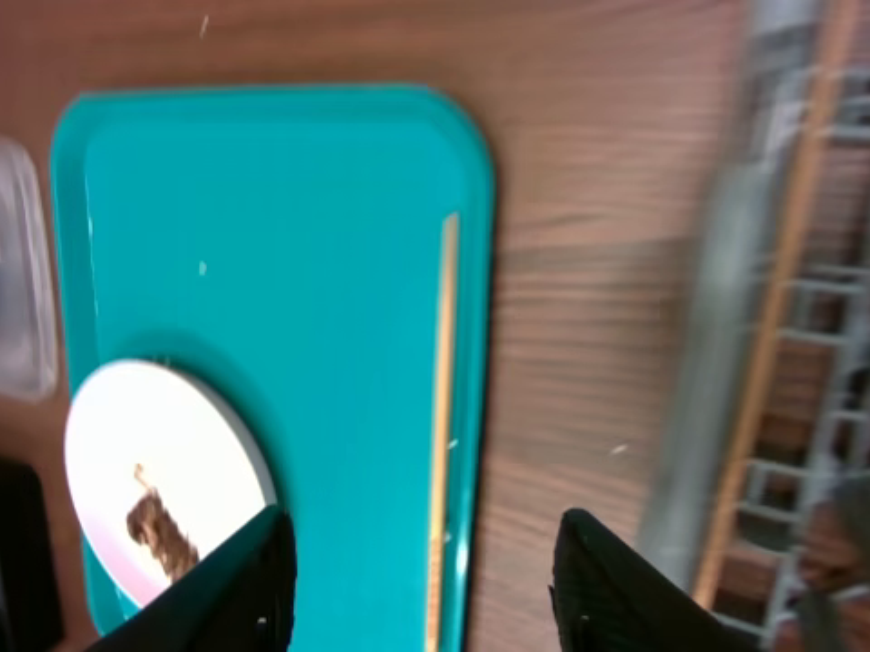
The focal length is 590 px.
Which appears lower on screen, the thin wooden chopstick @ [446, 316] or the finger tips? The finger tips are lower in the shot.
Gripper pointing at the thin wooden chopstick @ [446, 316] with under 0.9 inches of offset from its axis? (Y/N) N
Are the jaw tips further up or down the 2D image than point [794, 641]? In the 2D image, the jaw tips appear further up.
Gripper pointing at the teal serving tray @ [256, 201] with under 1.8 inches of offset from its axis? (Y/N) N
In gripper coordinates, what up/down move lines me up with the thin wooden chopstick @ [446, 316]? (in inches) The TCP, moving up or down in the tool frame to center on the thin wooden chopstick @ [446, 316], needs to go 1.7 inches down.
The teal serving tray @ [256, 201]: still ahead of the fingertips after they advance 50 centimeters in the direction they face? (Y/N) N
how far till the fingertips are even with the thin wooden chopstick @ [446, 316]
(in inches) Projected onto the approach axis, the distance from the fingertips to the thin wooden chopstick @ [446, 316] comes to 7.5 inches.
